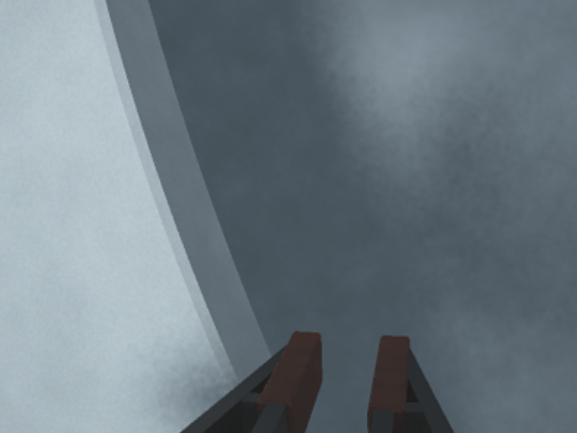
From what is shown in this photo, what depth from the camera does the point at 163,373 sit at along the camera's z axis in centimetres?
14.4

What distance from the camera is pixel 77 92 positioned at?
13.5 centimetres

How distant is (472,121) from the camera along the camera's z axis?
70.5 cm

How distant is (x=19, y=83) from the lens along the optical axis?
13.8 centimetres

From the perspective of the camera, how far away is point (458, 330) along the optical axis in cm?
76.0

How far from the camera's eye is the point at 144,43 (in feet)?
0.485

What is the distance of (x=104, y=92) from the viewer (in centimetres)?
13.3
